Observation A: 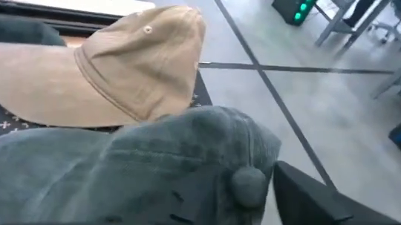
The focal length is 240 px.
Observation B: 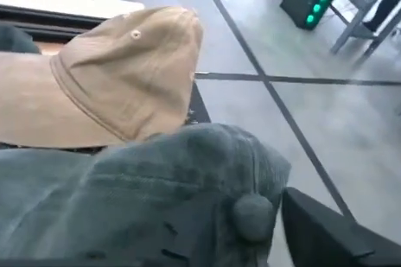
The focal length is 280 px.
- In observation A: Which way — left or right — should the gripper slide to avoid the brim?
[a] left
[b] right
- [b] right
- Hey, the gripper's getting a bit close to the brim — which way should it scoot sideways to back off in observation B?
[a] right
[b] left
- [a] right
